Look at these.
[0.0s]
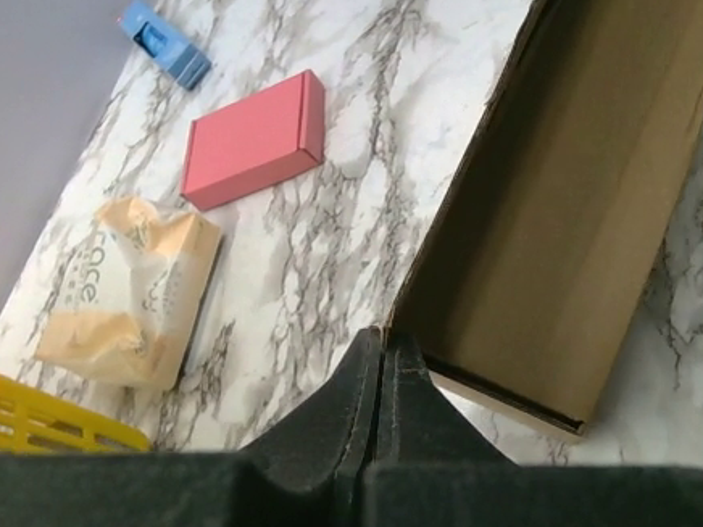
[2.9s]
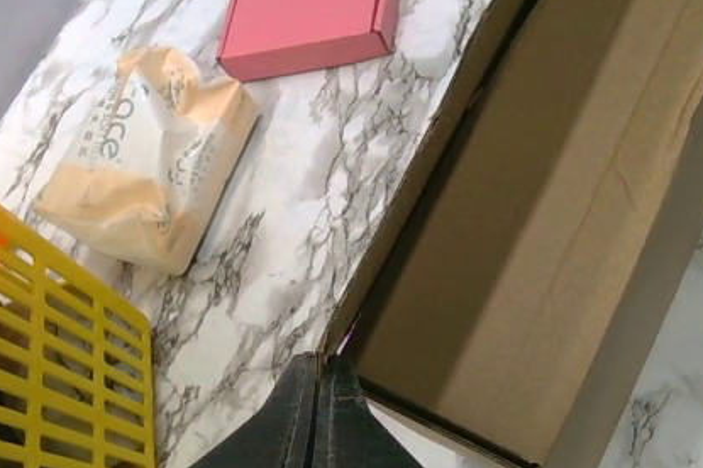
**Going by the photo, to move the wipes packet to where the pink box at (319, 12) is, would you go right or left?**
right

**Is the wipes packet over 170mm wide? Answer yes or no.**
no

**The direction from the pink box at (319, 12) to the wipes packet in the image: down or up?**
down

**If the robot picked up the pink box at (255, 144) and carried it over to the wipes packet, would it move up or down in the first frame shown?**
down

